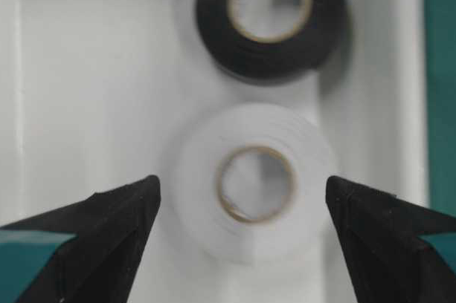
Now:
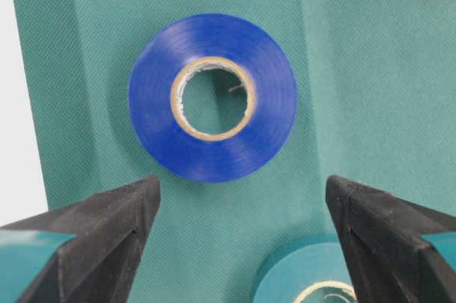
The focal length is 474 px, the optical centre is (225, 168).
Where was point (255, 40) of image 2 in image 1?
out of view
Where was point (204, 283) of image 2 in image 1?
out of view
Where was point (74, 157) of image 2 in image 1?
out of view
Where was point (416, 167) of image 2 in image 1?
out of view
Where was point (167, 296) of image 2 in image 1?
out of view
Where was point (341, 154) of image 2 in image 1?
out of view
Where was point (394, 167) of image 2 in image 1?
out of view
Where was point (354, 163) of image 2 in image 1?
out of view
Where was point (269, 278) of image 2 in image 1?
out of view
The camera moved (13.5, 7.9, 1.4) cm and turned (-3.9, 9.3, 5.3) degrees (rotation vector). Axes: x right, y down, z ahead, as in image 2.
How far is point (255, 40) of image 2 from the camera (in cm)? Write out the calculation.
Same point in image 1: out of view, so can't triangulate
Depth by eye ≈ 20.6 cm
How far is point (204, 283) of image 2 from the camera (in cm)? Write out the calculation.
Same point in image 1: out of view, so can't triangulate
Depth by eye ≈ 23.0 cm
